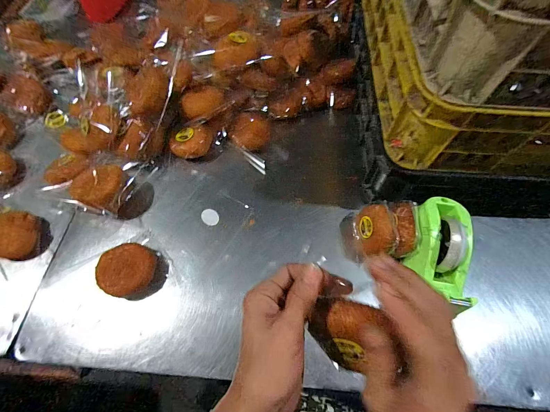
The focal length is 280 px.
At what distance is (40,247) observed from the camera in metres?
0.524

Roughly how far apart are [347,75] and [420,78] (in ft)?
1.165

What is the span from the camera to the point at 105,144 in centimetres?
53.0

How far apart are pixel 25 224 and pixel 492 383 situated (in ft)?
2.788

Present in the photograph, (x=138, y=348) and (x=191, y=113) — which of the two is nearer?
(x=138, y=348)

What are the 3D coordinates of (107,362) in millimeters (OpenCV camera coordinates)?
(-271, 254, 451)

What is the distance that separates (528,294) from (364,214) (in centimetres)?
31.9

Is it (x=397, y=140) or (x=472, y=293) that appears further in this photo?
(x=472, y=293)

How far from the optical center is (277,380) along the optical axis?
19.8 centimetres

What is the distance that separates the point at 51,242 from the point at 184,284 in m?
0.278

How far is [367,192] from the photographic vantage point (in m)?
0.578

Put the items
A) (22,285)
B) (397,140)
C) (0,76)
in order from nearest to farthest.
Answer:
1. (397,140)
2. (22,285)
3. (0,76)

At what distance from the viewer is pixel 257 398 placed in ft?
0.638

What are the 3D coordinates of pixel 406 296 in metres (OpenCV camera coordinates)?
(0.080, 0.055, 0.169)

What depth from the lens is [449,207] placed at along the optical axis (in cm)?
45.7

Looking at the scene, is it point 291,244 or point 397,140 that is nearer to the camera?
point 397,140

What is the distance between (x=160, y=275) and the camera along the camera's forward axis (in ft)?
1.625

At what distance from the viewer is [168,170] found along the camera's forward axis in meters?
0.584

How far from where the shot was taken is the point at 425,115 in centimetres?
35.9

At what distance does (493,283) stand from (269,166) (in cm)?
48.1

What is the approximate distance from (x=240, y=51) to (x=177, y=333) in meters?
0.560

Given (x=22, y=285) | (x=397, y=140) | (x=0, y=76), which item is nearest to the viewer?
(x=397, y=140)

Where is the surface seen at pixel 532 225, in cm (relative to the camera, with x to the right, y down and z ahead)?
(51.3, 4.0, 55.3)
